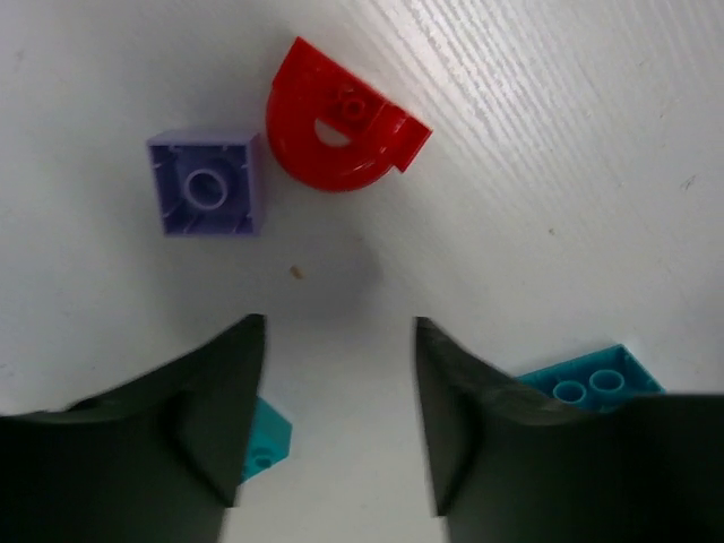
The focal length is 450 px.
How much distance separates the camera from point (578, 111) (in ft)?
0.50

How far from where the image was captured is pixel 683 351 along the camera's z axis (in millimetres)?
202

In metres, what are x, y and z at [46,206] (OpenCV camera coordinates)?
(-0.115, -0.026, 0.165)

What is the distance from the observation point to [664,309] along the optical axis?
192 millimetres

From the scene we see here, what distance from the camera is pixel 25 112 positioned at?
0.490 ft

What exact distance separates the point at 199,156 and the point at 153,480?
0.10 meters

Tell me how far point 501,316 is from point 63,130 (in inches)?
7.16

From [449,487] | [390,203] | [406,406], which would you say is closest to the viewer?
[449,487]

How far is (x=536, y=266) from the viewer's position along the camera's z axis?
0.18 metres

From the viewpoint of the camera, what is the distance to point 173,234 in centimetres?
14.6

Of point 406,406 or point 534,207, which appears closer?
point 534,207

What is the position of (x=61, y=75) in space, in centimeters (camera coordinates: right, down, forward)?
(-9.6, -6.6, 14.5)

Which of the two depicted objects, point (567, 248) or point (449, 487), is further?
point (567, 248)

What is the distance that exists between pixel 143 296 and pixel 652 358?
228mm

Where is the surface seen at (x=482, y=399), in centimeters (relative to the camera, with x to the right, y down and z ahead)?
(2.3, 2.2, 7.7)

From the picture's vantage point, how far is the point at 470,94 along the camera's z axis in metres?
0.15

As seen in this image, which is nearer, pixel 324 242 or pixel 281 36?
pixel 281 36

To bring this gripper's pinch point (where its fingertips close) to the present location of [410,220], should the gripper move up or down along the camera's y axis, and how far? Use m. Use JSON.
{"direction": "up", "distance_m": 0.038}

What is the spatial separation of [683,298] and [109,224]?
0.24 meters

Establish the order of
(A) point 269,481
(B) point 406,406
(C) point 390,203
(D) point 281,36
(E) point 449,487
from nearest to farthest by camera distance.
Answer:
(E) point 449,487
(D) point 281,36
(C) point 390,203
(B) point 406,406
(A) point 269,481

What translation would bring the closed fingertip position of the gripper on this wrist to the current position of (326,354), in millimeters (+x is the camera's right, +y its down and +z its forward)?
(-7, 18, 49)

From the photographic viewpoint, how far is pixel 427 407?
120 millimetres

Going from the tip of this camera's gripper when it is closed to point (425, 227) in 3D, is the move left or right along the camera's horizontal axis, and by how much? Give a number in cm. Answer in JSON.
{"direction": "right", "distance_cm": 3.3}

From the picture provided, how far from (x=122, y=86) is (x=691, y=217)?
21.5cm

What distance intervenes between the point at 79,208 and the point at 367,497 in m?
0.20

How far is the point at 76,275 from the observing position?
0.18 meters

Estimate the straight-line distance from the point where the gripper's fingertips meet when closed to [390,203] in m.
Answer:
0.05
